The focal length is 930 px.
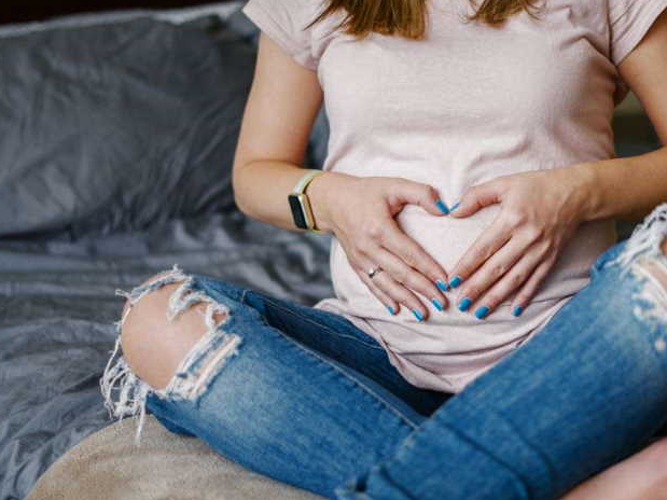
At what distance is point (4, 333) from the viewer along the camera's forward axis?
1.32 meters

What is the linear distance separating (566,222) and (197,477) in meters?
0.43

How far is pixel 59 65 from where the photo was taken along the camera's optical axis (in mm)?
1806

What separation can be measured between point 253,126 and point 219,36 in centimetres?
93

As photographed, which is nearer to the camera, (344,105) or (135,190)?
(344,105)

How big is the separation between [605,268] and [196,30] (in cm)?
137

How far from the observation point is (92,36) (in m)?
1.88

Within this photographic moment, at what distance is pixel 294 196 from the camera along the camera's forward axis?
1075mm

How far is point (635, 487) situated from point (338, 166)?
0.52 meters

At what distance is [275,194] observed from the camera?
1.12 meters

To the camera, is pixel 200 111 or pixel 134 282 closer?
pixel 134 282

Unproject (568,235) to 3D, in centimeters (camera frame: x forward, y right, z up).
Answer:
(93, 24, 1)

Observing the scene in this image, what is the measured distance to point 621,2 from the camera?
1026mm

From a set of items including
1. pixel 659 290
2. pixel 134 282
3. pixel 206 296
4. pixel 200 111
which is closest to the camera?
pixel 659 290

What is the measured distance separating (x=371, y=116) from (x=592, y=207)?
0.27 metres

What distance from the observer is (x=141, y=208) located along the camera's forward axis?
5.82ft

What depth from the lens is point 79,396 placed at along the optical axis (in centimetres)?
112

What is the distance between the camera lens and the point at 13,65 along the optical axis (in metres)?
1.78

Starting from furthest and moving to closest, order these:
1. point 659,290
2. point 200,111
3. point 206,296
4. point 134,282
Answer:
1. point 200,111
2. point 134,282
3. point 206,296
4. point 659,290

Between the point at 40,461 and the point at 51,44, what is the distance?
106 centimetres

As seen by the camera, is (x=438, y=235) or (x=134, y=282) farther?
(x=134, y=282)

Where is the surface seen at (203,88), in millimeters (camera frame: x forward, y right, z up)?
(1884, -262, 324)

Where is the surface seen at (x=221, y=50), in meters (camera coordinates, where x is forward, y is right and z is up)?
(1.97, -0.24, 0.42)
